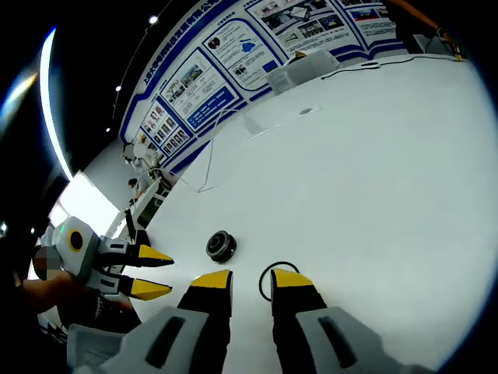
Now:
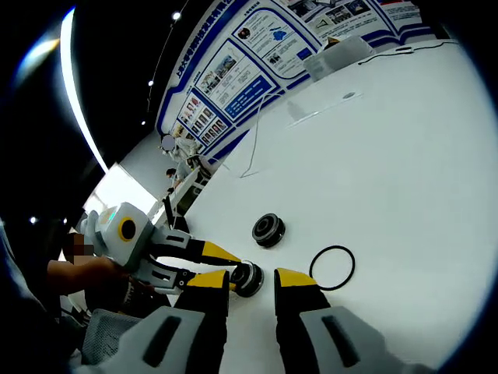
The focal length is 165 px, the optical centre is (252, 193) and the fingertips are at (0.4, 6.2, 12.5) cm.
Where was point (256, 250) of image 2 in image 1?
[211, 264]
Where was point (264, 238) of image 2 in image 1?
[217, 254]
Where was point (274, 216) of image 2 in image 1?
[225, 234]
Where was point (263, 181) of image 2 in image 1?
[217, 197]
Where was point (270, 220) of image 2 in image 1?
[221, 237]
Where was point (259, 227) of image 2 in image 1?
[212, 244]
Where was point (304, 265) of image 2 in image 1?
[255, 279]
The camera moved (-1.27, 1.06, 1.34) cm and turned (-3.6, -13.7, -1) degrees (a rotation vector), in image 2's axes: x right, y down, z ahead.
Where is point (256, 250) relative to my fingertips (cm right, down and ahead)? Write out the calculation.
Same point in image 1: (211, 264)
Lens distortion: small
With the camera's turn undone = (211, 264) rotated by (3.6, 13.7, 1) degrees = (251, 250)
Parallax in x = 251 - 256 = -5 px, too small to triangulate
Depth ≈ 21.4 cm
Right of the camera ≈ 0.6 cm
Down from the camera ≈ 7.8 cm
From the fingertips = (right, down, depth) - fingertips = (0.6, 7.8, 21.4) - (0.4, 6.2, 12.5) = (0.2, 1.6, 8.9) cm
Between the fingers? no
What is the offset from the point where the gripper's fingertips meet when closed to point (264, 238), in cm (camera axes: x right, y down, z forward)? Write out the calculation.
Same point in image 1: (217, 254)
Lens distortion: small
With the camera's turn undone = (217, 254) rotated by (3.6, 13.7, 1) degrees = (256, 241)
Parallax in x = 256 - 264 = -8 px, too small to triangulate
Depth ≈ 19.3 cm
Right of the camera ≈ 1.5 cm
Down from the camera ≈ 5.4 cm
From the fingertips = (right, down, depth) - fingertips = (1.5, 5.4, 19.3) - (0.4, 6.2, 12.5) = (1.1, -0.8, 6.8) cm
Between the fingers? no
